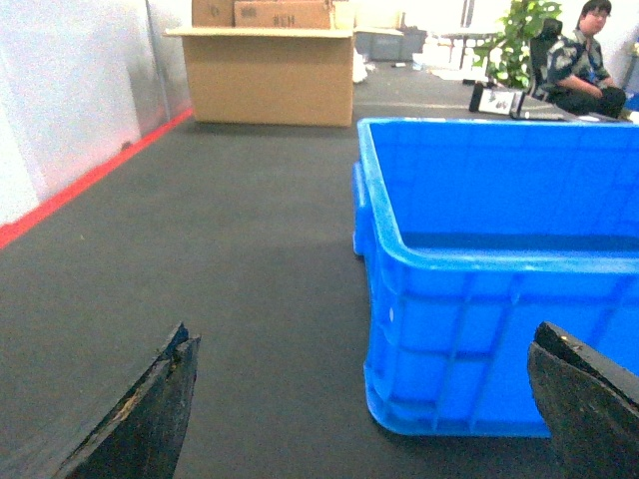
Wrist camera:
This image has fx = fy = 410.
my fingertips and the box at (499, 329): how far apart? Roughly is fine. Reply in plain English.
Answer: Close to 0.19 m.
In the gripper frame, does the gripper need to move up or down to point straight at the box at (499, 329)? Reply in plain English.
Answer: It's down.
